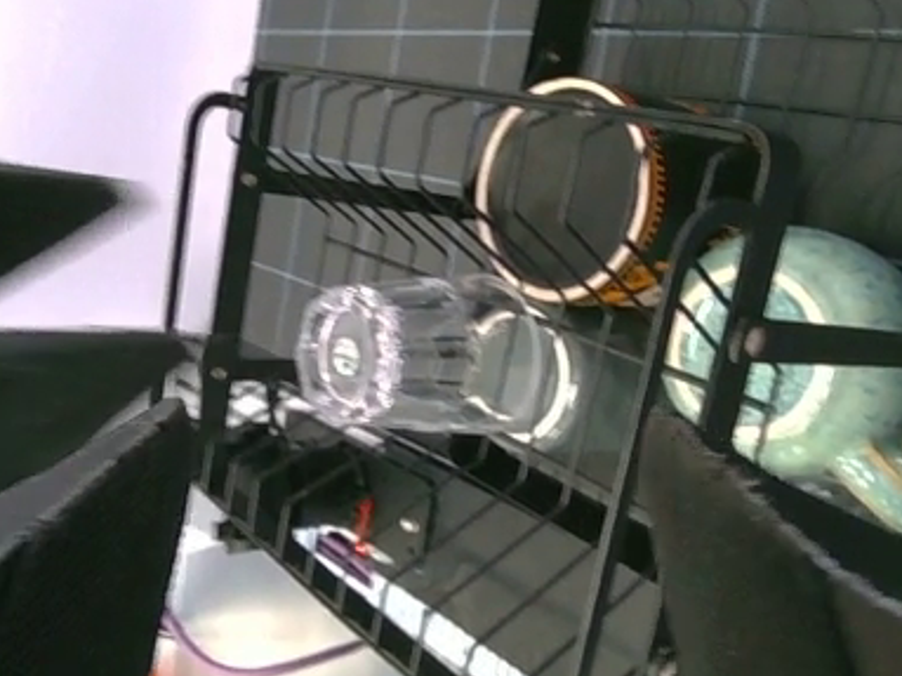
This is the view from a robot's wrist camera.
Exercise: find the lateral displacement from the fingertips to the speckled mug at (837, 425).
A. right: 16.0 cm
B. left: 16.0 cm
A
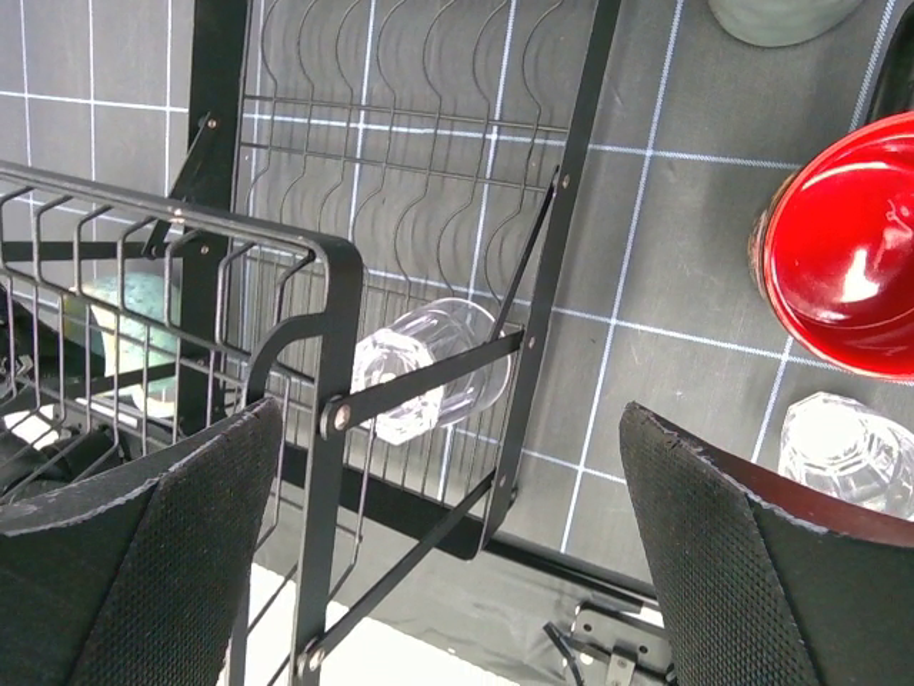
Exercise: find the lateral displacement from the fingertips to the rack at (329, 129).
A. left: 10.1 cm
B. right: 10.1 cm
A
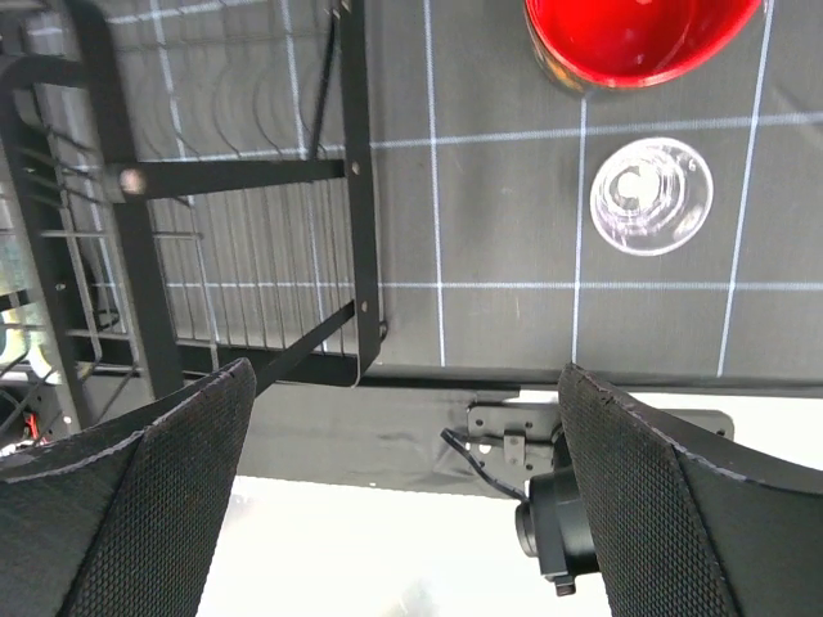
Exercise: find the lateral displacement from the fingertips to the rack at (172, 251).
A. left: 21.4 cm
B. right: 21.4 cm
A
